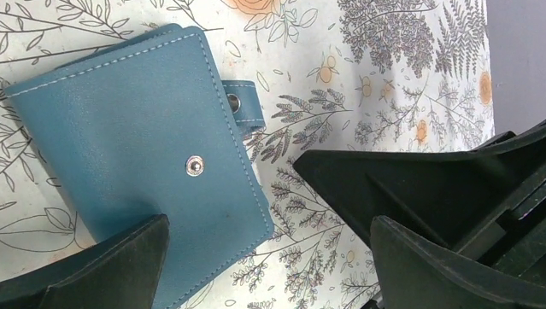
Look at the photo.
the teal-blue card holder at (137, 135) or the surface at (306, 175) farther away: The surface at (306, 175)
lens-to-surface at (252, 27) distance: 20.3 cm
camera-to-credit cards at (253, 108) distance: No credit cards visible
